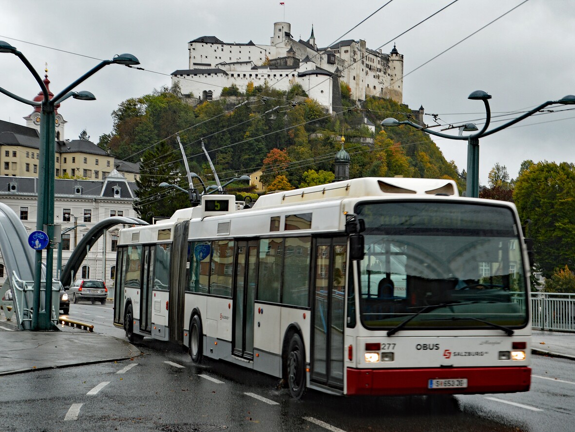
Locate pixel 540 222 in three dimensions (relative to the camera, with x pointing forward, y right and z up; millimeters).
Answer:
(77896, 23574, -615)

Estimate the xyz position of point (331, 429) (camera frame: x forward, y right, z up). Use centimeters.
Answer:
(869, 45, -221)

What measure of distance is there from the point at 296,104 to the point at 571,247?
2055 inches

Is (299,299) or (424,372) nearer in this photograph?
(424,372)

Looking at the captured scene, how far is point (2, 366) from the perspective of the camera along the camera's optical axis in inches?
546

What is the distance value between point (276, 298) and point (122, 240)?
11663 mm

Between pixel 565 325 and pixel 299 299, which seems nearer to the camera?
pixel 299 299

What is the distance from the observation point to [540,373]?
1430 centimetres

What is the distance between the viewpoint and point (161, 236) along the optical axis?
1882 centimetres

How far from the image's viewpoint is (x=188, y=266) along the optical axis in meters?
16.6

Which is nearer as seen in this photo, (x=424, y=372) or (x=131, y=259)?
(x=424, y=372)

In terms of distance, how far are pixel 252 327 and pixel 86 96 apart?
451 inches

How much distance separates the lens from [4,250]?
30284 mm

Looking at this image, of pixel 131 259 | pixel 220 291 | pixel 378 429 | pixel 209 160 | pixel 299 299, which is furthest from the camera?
pixel 209 160

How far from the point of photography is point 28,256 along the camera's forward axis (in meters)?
30.1

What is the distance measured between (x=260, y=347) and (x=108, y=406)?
2764 millimetres

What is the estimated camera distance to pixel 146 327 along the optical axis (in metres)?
19.6

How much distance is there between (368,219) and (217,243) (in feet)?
18.3

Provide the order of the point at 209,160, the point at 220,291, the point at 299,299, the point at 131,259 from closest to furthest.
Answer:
the point at 299,299, the point at 220,291, the point at 131,259, the point at 209,160

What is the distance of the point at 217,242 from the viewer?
14.7m

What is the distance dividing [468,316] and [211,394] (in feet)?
12.7

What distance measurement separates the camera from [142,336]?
22366 millimetres

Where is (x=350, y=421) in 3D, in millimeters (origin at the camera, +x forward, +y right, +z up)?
(9264, 696, -2272)
